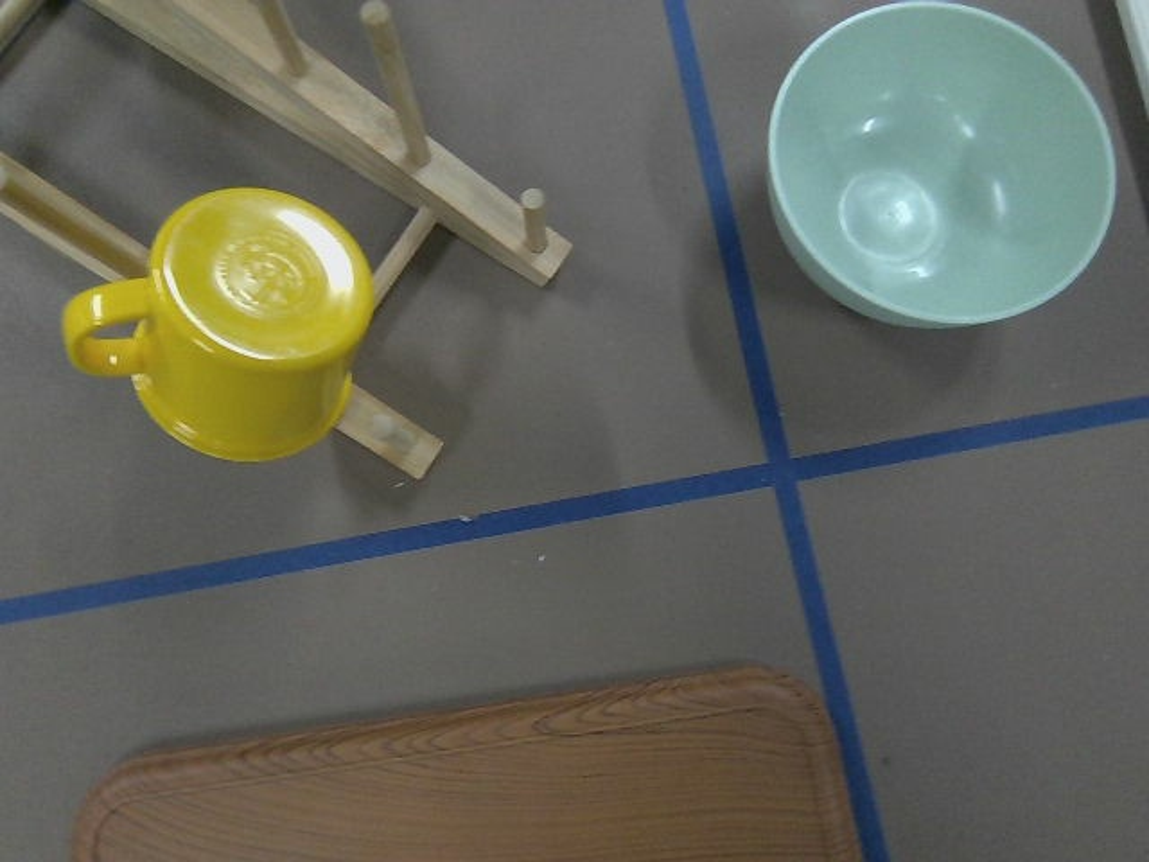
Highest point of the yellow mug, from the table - 12 cm
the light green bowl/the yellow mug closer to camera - the yellow mug
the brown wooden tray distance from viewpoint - 33 cm
